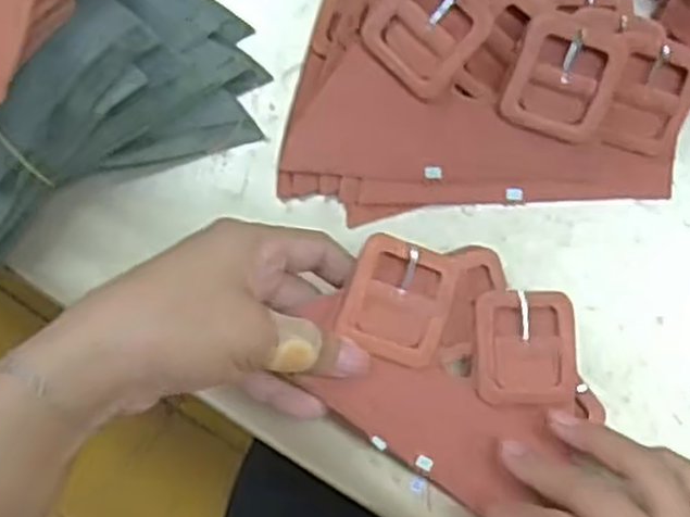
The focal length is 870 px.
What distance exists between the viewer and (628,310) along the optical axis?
0.41 m

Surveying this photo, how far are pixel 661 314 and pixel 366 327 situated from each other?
0.14 meters

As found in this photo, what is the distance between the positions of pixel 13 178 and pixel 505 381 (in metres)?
0.24

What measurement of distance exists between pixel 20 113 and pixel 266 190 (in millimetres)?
116

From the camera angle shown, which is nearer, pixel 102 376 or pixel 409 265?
pixel 102 376

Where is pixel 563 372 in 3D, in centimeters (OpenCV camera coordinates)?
(10.1, 5.2, 39.0)

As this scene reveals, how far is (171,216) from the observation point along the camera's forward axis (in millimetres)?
438

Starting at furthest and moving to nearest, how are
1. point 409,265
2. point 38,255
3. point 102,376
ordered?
point 38,255 → point 409,265 → point 102,376

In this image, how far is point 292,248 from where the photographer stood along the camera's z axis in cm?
36.8

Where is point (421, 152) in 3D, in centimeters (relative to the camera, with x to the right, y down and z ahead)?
(3.7, -5.1, 41.2)

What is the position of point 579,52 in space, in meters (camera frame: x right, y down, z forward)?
(0.104, -0.091, 0.371)

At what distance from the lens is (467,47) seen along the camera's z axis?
0.38m

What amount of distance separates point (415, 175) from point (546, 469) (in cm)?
15.1

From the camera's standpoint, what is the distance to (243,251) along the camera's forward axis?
35.6 cm

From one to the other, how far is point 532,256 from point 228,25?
192 millimetres

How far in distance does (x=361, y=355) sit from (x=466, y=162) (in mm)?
108

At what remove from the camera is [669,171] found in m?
0.41

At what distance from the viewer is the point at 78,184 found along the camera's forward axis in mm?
443

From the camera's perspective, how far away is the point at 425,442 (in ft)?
1.29

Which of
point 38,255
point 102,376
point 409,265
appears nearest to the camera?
point 102,376

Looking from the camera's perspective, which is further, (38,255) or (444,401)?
(38,255)

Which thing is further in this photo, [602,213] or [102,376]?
[602,213]

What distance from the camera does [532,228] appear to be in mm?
417
